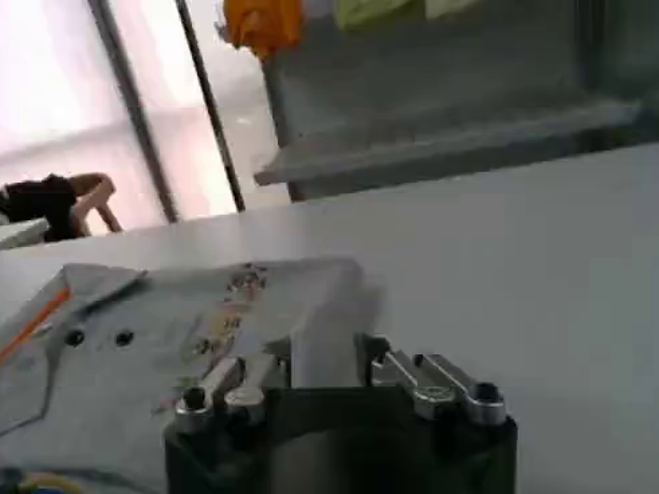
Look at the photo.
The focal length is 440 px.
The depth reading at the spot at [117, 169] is 1.93 m.
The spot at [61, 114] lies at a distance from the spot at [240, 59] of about 0.90 m.
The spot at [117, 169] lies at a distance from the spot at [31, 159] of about 0.45 m.
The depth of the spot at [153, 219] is 2.01 m.
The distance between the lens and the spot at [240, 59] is 1.58 m.
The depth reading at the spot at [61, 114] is 1.86 m.
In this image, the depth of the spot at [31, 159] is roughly 1.99 m.
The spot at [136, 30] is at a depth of 1.63 m.
